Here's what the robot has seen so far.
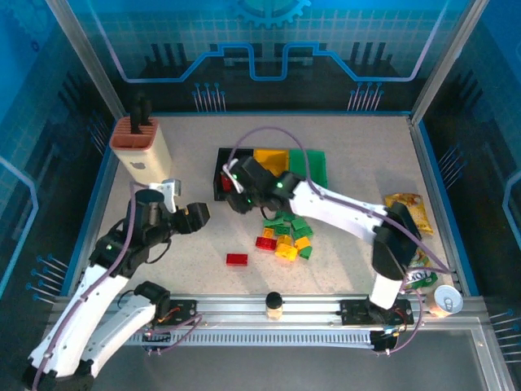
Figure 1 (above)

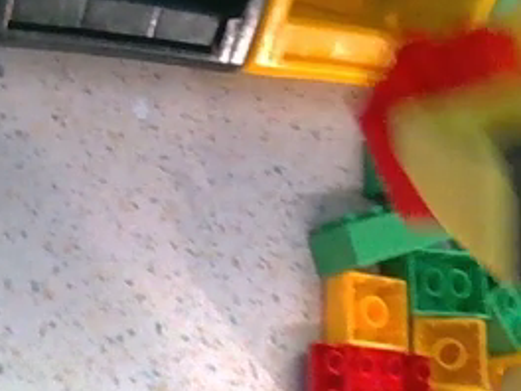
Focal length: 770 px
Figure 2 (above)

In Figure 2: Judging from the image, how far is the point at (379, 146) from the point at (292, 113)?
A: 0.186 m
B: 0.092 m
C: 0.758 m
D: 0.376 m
A
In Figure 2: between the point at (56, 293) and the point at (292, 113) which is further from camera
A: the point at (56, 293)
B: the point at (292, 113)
B
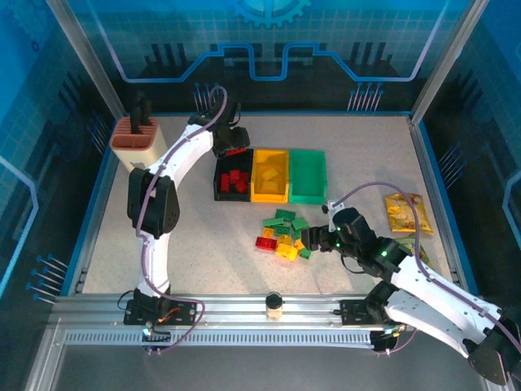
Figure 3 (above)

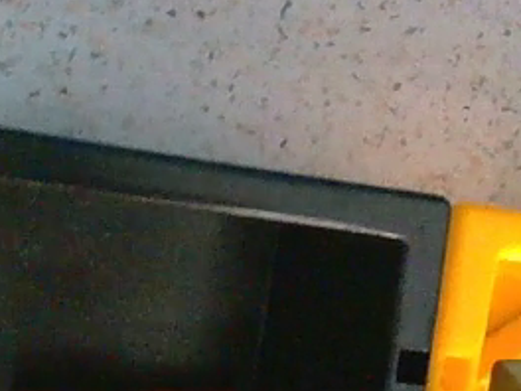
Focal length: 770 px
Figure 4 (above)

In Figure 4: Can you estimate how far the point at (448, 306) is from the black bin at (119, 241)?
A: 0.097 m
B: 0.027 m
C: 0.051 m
A
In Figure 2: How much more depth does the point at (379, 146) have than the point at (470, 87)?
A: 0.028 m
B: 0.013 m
A
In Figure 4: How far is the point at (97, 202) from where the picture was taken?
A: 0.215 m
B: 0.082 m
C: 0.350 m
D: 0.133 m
A
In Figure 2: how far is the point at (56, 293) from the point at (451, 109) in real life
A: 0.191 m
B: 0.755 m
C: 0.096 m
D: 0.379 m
A
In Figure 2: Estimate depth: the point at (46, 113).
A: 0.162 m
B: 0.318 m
B
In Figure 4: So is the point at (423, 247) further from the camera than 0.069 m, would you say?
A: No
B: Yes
B
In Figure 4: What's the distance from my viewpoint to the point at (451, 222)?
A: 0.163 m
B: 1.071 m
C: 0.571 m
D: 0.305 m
A
